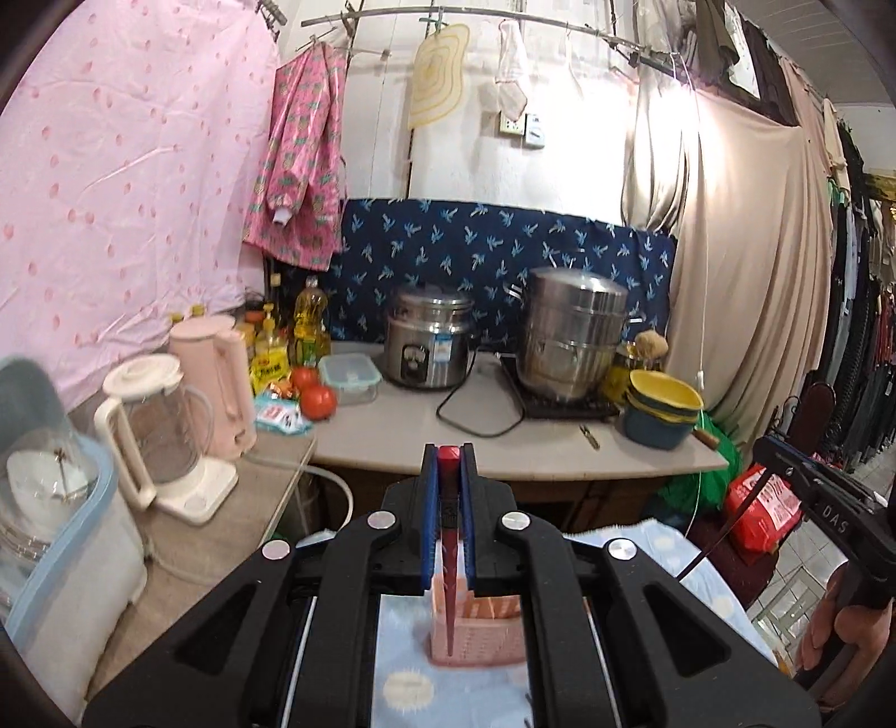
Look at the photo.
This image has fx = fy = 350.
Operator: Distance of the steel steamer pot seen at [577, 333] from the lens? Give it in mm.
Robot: 784 millimetres
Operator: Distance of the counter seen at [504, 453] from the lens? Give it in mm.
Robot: 722 millimetres
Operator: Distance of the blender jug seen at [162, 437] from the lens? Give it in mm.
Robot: 361 millimetres
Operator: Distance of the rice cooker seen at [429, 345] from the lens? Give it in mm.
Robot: 880 millimetres
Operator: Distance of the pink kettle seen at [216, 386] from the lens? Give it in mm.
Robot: 477 millimetres
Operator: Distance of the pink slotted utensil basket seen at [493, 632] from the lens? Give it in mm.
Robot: 271 millimetres
